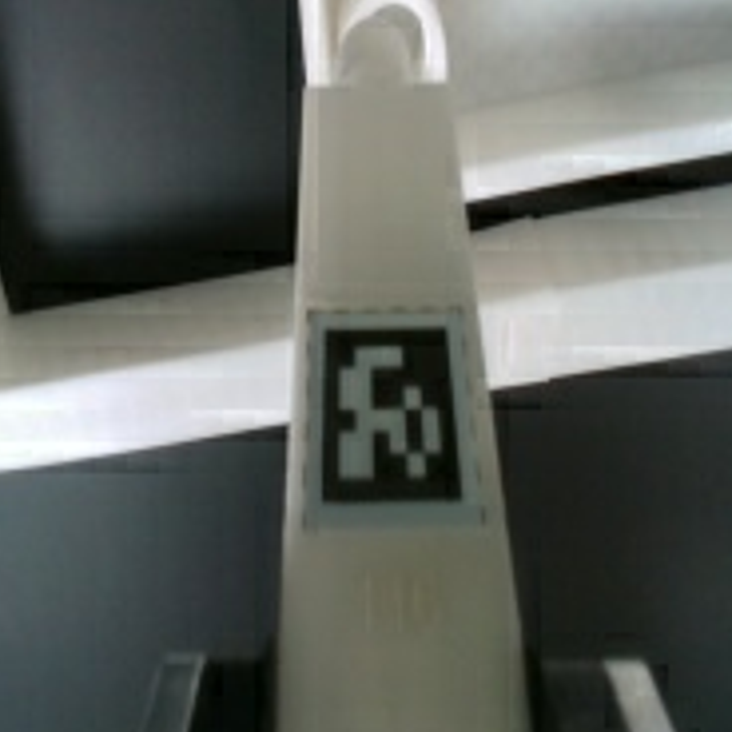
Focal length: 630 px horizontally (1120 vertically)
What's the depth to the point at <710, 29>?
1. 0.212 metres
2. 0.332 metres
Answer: 1
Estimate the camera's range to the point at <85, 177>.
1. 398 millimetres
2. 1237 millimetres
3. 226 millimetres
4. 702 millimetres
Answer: 3
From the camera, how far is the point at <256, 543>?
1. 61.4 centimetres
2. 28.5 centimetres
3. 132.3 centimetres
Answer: 2
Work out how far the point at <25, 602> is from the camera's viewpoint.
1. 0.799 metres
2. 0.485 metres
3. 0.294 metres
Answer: 3
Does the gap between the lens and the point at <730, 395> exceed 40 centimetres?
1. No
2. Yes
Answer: 1
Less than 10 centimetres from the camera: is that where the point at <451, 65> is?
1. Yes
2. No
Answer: 2
